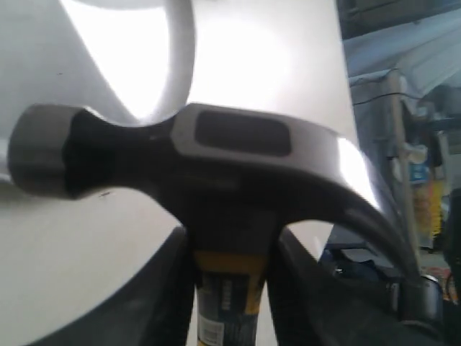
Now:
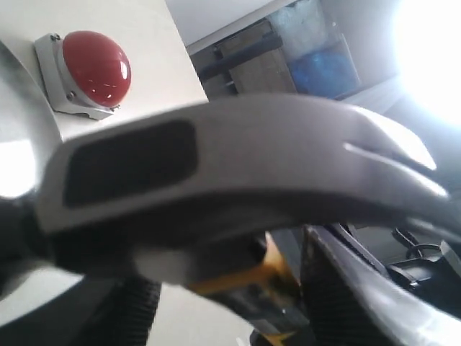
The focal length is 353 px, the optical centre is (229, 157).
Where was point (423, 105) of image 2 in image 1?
out of view
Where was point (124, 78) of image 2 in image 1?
out of view
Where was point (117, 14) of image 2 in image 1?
out of view
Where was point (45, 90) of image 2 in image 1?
out of view
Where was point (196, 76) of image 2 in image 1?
out of view
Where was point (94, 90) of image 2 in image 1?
out of view
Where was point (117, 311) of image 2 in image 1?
on the gripper
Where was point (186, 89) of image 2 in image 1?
out of view
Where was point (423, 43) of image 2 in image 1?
out of view
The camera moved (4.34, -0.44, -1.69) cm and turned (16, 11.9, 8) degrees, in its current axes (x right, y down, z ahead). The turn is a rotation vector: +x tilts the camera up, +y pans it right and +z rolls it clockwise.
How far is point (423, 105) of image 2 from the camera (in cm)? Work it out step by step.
In image 1: out of view, so can't triangulate
Depth by eye ~ 218.2 cm
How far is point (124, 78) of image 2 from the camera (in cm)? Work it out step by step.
In image 1: out of view, so can't triangulate
Depth by eye ~ 40.5 cm
